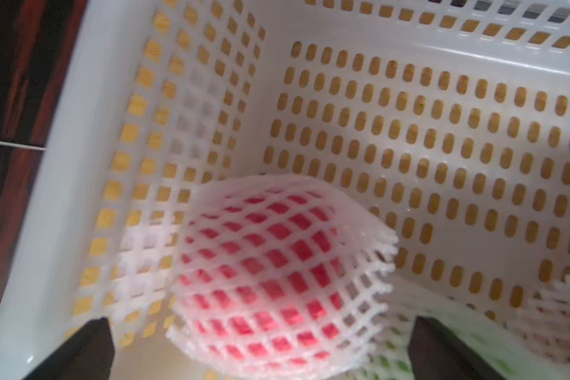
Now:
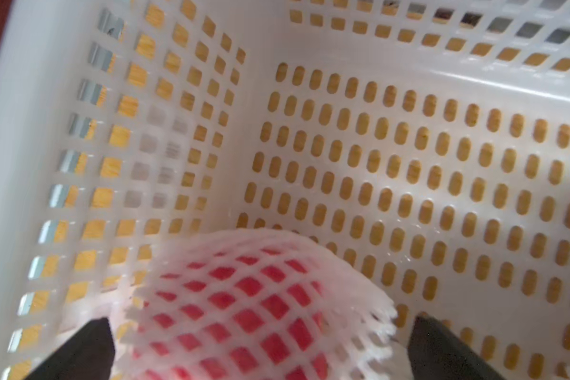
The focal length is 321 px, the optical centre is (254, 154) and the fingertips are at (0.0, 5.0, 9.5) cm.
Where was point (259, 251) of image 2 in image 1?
[284, 188]
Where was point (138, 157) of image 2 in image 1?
[181, 110]
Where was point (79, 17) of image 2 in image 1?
out of view
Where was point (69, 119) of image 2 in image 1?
[136, 68]
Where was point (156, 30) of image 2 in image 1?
[199, 3]
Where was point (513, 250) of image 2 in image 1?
[497, 199]
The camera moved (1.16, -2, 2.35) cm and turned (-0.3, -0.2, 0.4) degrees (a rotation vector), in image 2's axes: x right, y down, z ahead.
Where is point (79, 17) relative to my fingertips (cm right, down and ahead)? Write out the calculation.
Match in image 1: out of view, so can't triangulate
Depth by eye ~ 8.9 cm
Right of the camera ~ -4.9 cm
Down from the camera ~ -3.6 cm
From the fingertips = (right, down, depth) - fingertips = (-4.9, -3.6, 8.9) - (0.0, 5.0, 9.5) = (-4.9, -8.6, -0.6) cm
Would the fingertips close on that exact spot? no
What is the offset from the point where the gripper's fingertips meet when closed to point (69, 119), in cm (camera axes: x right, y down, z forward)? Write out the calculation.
Match in image 1: (136, 68)
Lens distortion: small
Corrected for the turn = (136, 68) rotated by (0.3, 0.2, -0.4) degrees = (137, 67)
Parallax in x = 137 - 69 = 68 px
Pixels from centre = 137 - 254 = -117 px
Depth = (focal length * move right - pixels from centre * move ahead) / parallax = (321 * 1.16 - (-117) * 2.35) / 68 = (372.36 - (-274.95)) / 68 = 647.31 / 68 = 9.5 cm
Right of the camera = (x - centre x) * depth / focal length = (69 - 254) * 9.5 / 321 = -5.5 cm
Down from the camera = (y - centre y) * depth / focal length = (119 - 154) * 9.5 / 321 = -1.0 cm
From the fingertips = (right, down, depth) - fingertips = (-5.5, -1.0, 9.5) - (0.0, 5.0, 9.5) = (-5.5, -6.0, 0.0) cm
Would the fingertips close on that exact spot? no
